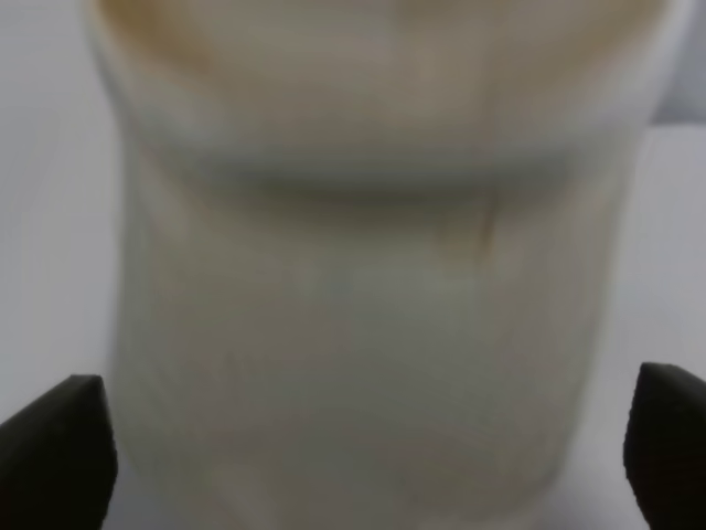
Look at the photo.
Prompt: Tell me the distance from the camera to pixel (116, 205). (Unit: cm) Digits only.
Response: 22.0

Prompt: Can you tell how far pixel (86, 263) is from the camera? (Unit: cm) Digits only.
Response: 20.3

Prompt: Can you tell how far pixel (578, 412) is from the camera? (Unit: cm) Digits only.
Response: 16.7

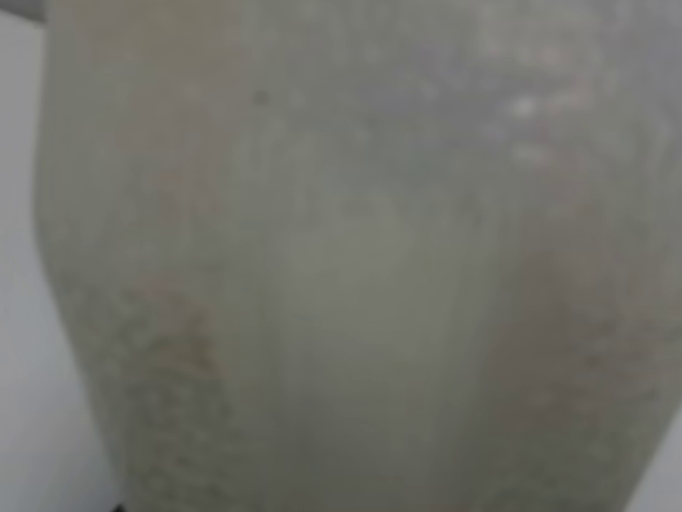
Prompt: Tell me the distance from the camera to pixel (12, 314). (Unit: cm) Digits only.
Response: 19.8

Prompt: Can you tell how far pixel (4, 180) is from the camera? (Unit: cm) Digits only.
Response: 24.4

Prompt: Can you tell how far pixel (53, 506) is from the camera? (Unit: cm) Digits only.
Response: 15.7

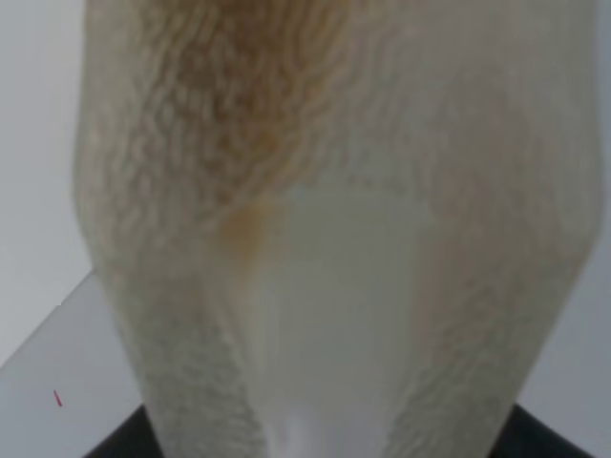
Prompt: Tell me the distance from the camera to pixel (609, 298). (Unit: cm) Digits only.
Response: 25.9

